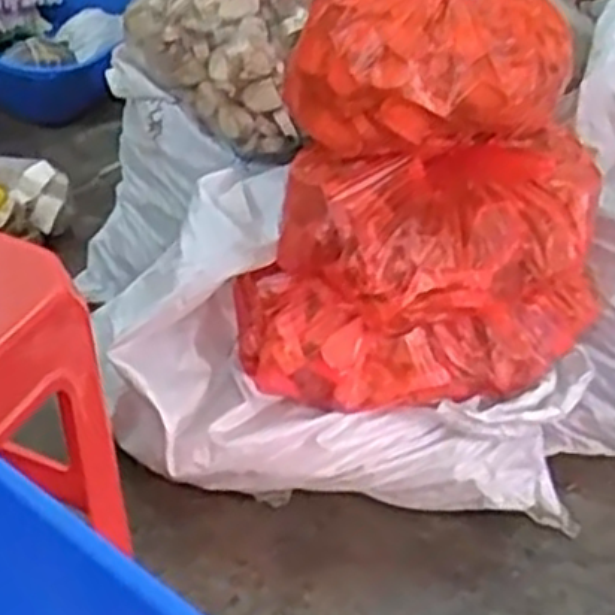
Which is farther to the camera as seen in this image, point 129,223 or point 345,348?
point 129,223

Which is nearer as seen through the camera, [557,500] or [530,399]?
[530,399]

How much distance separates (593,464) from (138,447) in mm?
615

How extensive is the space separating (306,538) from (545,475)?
318 mm

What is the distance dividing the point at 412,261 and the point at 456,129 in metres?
0.152

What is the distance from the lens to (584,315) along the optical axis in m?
1.229

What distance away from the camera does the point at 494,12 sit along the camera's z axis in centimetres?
103.0

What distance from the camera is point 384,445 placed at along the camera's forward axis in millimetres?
1196

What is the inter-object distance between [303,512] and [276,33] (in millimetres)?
601

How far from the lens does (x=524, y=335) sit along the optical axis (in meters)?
1.145

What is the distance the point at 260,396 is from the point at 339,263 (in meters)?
0.218

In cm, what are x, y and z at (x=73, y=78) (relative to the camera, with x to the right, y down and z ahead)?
(-45.2, -44.4, 188.5)

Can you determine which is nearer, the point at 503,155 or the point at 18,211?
the point at 503,155

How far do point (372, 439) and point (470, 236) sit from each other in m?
0.271

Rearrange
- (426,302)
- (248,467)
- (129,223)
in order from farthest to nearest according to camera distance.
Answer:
(129,223), (248,467), (426,302)

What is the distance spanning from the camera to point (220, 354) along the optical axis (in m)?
1.255

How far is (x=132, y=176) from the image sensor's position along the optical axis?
1.436 metres

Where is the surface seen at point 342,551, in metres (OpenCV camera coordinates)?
(0.042, 0.298, 1.214)

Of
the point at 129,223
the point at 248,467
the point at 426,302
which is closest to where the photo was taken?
the point at 426,302

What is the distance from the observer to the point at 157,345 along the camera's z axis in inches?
46.68

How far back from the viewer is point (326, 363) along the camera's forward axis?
3.729 ft

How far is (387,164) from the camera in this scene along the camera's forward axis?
110.4 cm

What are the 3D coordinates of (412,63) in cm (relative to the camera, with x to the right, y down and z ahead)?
(11.0, -25.6, 104.0)
